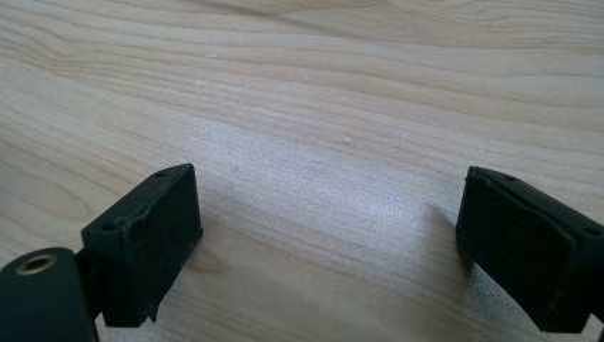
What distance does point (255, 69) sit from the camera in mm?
130

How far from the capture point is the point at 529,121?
0.118m

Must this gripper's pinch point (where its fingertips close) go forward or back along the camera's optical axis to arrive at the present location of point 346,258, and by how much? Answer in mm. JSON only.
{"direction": "back", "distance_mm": 17}

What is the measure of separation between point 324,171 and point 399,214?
0.029 meters

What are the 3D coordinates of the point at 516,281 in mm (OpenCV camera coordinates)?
(48, 25, 69)

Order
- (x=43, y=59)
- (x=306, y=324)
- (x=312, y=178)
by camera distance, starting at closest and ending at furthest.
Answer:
(x=306, y=324), (x=312, y=178), (x=43, y=59)

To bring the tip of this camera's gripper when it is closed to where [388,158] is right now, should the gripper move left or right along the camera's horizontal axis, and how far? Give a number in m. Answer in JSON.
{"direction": "right", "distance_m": 0.022}

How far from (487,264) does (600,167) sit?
72mm

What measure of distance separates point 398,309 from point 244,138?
2.99 inches

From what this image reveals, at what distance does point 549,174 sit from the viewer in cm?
10.8

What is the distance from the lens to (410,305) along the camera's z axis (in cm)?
8.9

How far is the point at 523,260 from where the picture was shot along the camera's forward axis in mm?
67

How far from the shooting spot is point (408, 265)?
0.310ft

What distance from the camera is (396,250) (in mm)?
96

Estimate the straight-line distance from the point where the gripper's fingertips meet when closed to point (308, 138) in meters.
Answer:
0.020

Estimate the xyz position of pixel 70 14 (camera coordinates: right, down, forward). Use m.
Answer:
(-0.110, -0.074, 0.146)

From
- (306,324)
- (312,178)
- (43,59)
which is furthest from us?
(43,59)

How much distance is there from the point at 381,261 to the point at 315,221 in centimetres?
2.4

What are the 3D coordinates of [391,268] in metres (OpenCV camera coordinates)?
(0.027, 0.030, 0.094)

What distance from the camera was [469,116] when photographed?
4.70 inches

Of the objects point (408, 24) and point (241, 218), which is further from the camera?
point (408, 24)

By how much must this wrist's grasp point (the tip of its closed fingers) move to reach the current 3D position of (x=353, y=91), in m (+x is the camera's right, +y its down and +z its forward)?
(0.012, -0.038, 0.012)

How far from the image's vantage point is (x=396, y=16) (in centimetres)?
14.6

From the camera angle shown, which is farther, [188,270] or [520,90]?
[520,90]

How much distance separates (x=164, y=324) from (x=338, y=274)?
2.04 inches

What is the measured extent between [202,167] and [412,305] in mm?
81
